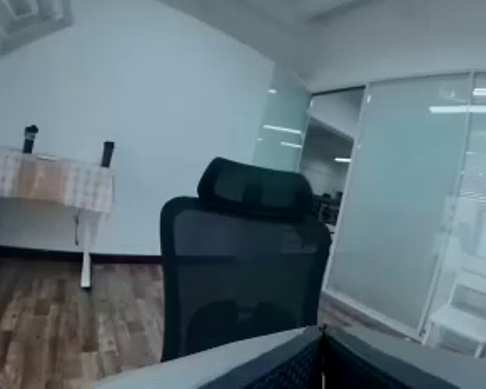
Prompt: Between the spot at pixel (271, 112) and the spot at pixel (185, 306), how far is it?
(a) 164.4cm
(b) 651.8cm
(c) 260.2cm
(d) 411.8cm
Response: (c)

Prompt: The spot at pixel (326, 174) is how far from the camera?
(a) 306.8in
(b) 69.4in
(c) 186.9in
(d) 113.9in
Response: (d)

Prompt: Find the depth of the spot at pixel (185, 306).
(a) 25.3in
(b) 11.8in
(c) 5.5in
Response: (a)

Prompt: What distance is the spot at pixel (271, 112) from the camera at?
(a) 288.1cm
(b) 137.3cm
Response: (a)

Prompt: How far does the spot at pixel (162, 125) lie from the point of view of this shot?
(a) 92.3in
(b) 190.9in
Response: (a)

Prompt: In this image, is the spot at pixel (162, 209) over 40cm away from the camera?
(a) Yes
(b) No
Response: (a)

